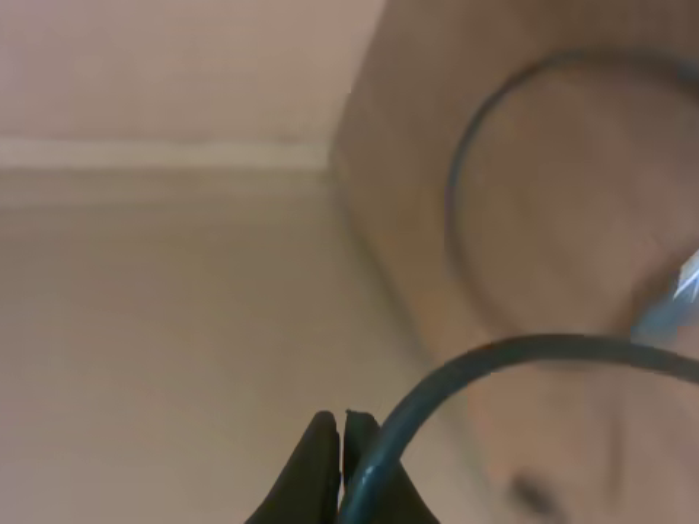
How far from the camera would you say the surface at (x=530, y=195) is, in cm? 25.9 centimeters
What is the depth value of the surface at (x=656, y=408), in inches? 8.4 inches
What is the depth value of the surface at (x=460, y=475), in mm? 294 millimeters
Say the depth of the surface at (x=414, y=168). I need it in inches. 13.7 inches
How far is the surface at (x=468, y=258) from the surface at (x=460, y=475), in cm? 13.6 centimeters
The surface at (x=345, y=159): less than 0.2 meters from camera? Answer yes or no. no
